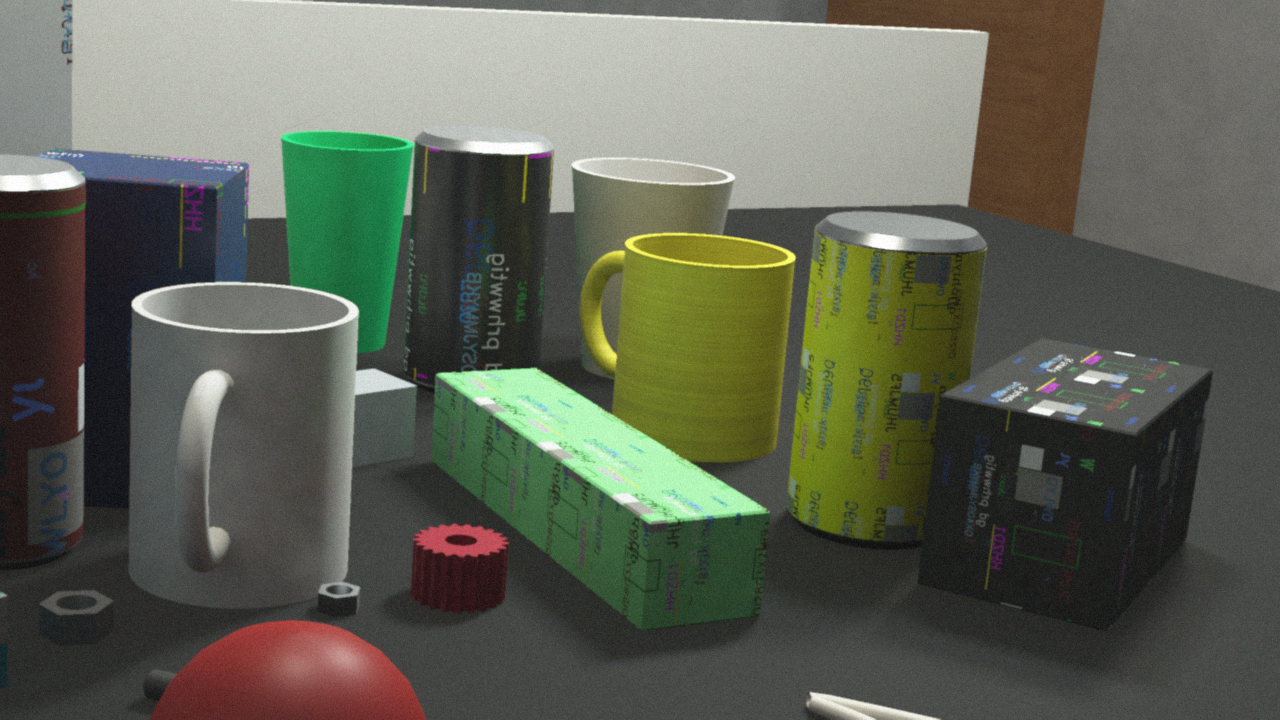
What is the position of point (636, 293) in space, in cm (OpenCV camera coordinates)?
(-0.2, -2.9, 80.4)

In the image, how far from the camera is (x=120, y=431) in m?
0.68

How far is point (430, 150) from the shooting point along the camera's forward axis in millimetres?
852

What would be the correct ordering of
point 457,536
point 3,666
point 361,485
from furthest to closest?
point 361,485
point 457,536
point 3,666

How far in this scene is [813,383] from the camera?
709 mm

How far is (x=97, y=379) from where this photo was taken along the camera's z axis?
675mm

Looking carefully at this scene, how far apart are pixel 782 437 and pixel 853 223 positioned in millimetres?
173

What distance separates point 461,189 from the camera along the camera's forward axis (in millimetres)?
848

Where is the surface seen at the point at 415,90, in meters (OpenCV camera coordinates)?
(-0.161, -0.193, 1.322)

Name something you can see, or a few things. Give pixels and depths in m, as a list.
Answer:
- gear [459, 568]: 0.611 m

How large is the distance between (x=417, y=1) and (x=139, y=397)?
191.12 inches

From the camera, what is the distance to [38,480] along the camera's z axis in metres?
0.61

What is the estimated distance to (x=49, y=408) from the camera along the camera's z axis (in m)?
0.61

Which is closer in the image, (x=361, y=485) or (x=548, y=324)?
(x=361, y=485)

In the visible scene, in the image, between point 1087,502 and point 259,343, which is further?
point 1087,502

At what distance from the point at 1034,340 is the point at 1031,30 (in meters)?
2.33

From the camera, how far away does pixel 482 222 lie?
0.85 m

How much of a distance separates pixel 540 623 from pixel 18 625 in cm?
16.5
